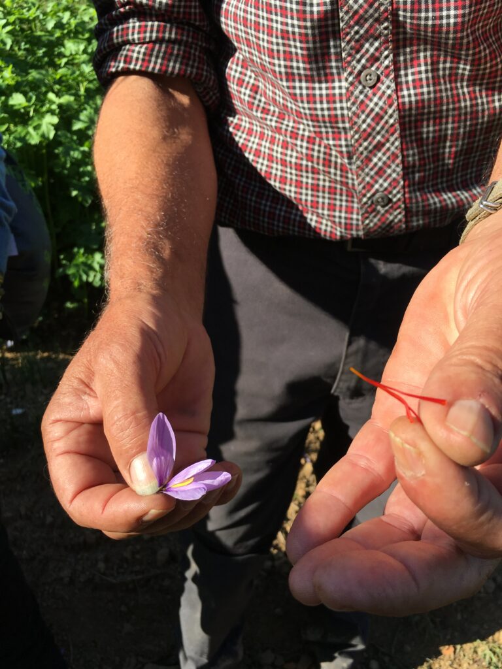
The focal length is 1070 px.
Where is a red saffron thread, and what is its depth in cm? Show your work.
Location: (398, 394)
Opposite edges: (349, 368), (443, 405)
Size in the image = sqrt((443 - 349)^2 + (405 - 368)^2) = 101 px
Physical size ≈ 3.6 cm
Depth = focal length * physical size / size in the image = 1070 * 3.6 / 101 = 38.1 cm
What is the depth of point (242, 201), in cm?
49.1
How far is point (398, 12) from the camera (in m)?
0.433
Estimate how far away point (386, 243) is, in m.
0.494
